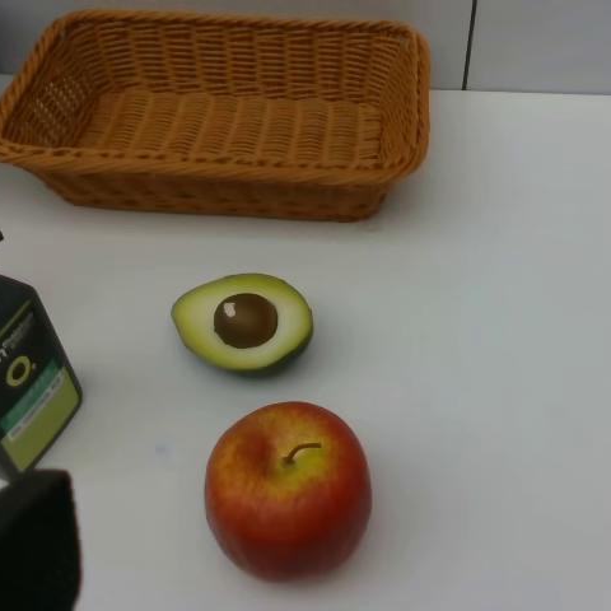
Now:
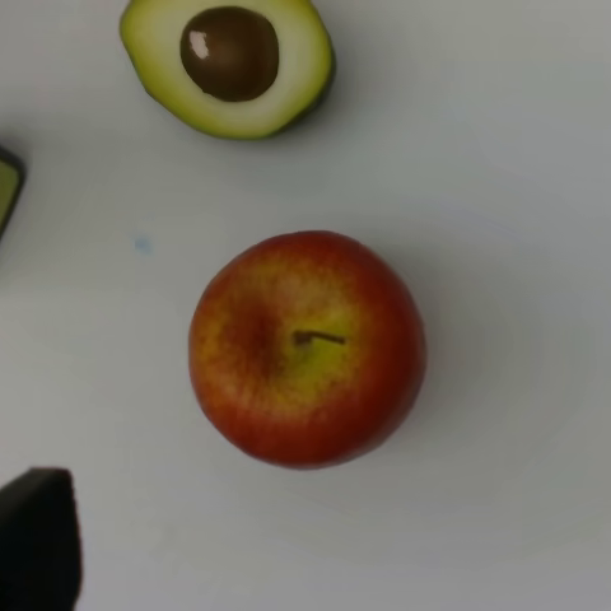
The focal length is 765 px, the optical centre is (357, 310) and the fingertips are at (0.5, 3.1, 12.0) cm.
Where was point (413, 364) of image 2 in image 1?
[364, 486]
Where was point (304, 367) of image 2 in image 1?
[290, 472]
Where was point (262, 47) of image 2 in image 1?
[268, 315]
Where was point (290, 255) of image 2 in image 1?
[285, 408]
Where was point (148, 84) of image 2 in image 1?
[186, 341]
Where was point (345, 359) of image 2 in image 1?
[319, 465]
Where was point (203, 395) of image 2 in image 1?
[215, 493]
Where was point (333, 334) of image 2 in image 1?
[314, 443]
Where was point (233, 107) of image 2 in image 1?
[243, 352]
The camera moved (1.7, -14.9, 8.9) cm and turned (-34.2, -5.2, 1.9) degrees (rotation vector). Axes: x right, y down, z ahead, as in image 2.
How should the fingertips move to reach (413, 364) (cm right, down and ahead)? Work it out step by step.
Match in image 1: (364, 486)
Lens distortion: small
Without the rotation = (364, 486) rotated by (34.2, 5.2, -1.9) degrees = (436, 10)
Disparity in y = 10 - 364 = -354 px
Pixels from centre = 10 - 310 = -300 px
Depth = (focal length * move down - pixels from centre * move ahead) / disparity = (765 * (-14.9) - (-300) * 8.9) / (-354) = (-11398.5 - (-2670)) / (-354) = -8728.5 / (-354) = 24.7 cm
Right of the camera = (x - centre x) * depth / focal length = (413 - 357) * 24.7 / 765 = 1.8 cm
Down from the camera = (y - centre y) * depth / focal length = (364 - 310) * 24.7 / 765 = 1.7 cm
Offset = (right, down, depth) - fingertips = (1.8, 1.7, 24.7) - (0.5, 3.1, 12.0) = (1.3, -1.4, 12.7) cm
Would closing now pinch that exact spot? no
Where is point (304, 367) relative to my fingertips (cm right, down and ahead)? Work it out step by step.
Match in image 1: (290, 472)
Lens distortion: small
Without the rotation = (290, 472) rotated by (34.2, 5.2, -1.9) degrees = (358, -2)
Disparity in y = -2 - 367 = -369 px
Pixels from centre = -2 - 310 = -312 px
Depth = (focal length * move down - pixels from centre * move ahead) / disparity = (765 * (-14.9) - (-312) * 8.9) / (-369) = (-11398.5 - (-2776.8)) / (-369) = -8621.7 / (-369) = 23.4 cm
Right of the camera = (x - centre x) * depth / focal length = (304 - 357) * 23.4 / 765 = -1.6 cm
Down from the camera = (y - centre y) * depth / focal length = (367 - 310) * 23.4 / 765 = 1.7 cm
Offset = (right, down, depth) - fingertips = (-1.6, 1.7, 23.4) - (0.5, 3.1, 12.0) = (-2.1, -1.4, 11.4) cm
Would closing now pinch that exact spot? no
